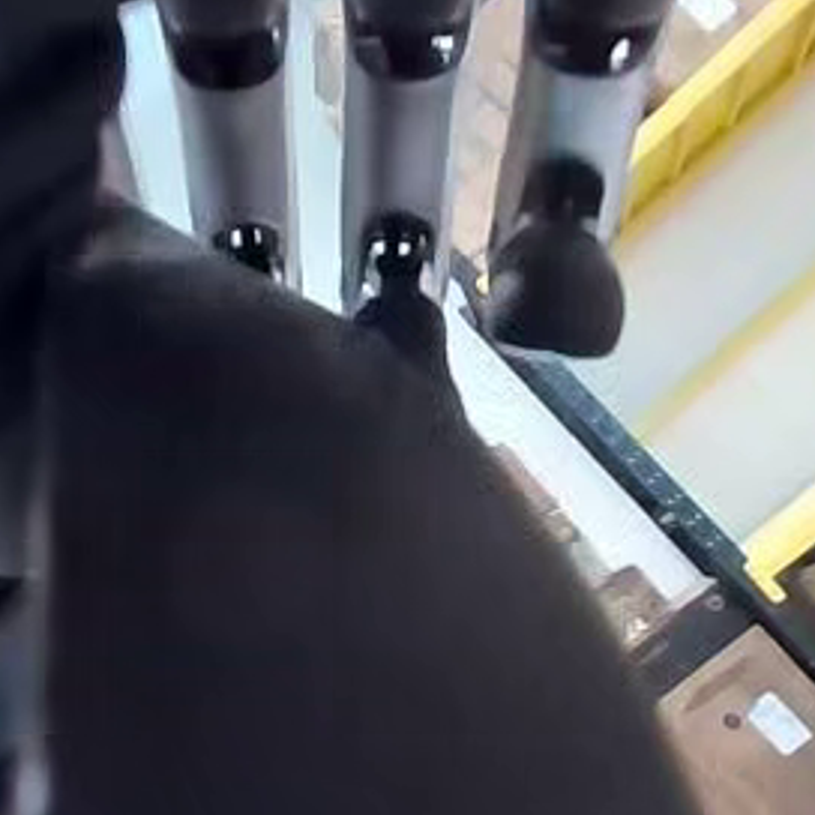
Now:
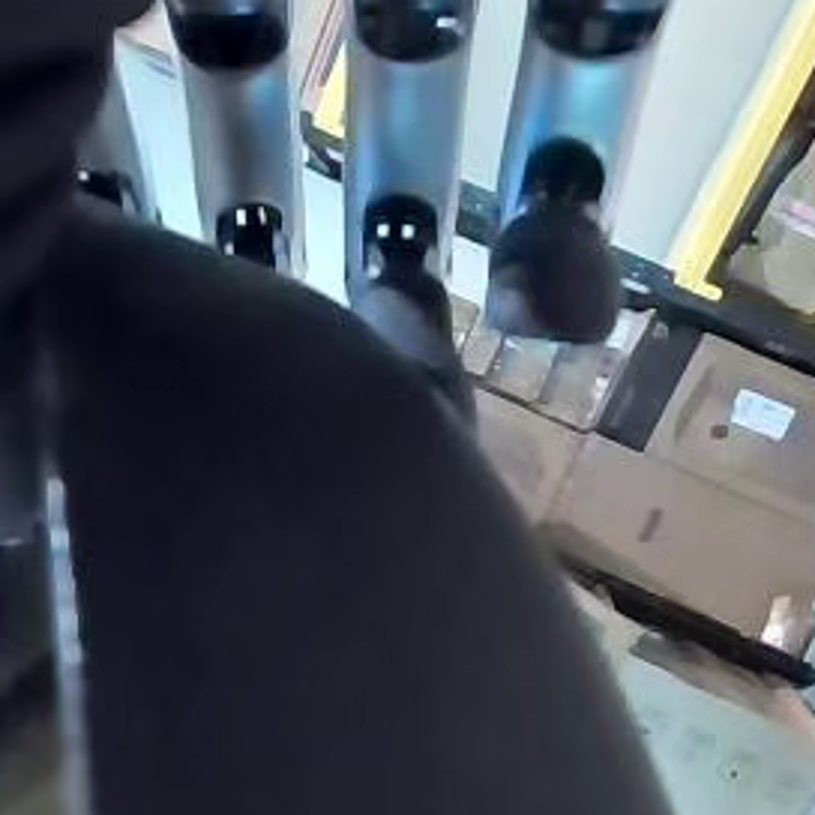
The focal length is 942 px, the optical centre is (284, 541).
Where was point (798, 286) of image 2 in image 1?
out of view
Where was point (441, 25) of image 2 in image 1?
on the gripper
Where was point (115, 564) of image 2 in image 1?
on the gripper
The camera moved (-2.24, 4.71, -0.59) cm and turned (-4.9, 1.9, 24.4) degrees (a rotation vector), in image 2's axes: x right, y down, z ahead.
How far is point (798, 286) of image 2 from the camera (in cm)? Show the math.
Same point in image 1: out of view, so can't triangulate
Depth: about 172.2 cm
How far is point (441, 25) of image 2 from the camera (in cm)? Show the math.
Same point in image 1: it moves with the camera, so can't triangulate
Depth: about 11.3 cm
